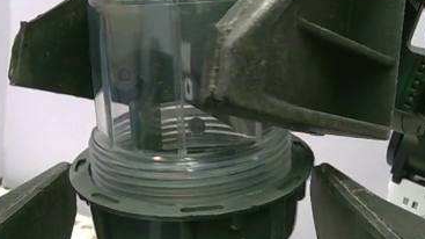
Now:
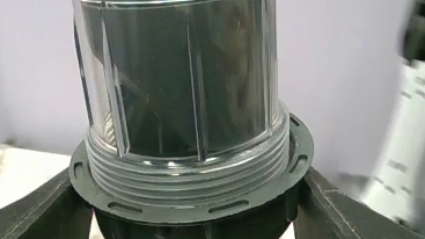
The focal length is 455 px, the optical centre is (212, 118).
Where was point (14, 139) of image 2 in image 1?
[1, 180]
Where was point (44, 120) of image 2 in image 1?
[37, 165]
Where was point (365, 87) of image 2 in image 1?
hidden
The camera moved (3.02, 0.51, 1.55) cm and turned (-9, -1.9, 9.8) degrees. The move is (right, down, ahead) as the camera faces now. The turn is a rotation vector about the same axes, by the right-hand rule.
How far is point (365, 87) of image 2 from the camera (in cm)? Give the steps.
Same point in image 1: hidden, so can't triangulate
Estimated depth ~ 81.0 cm
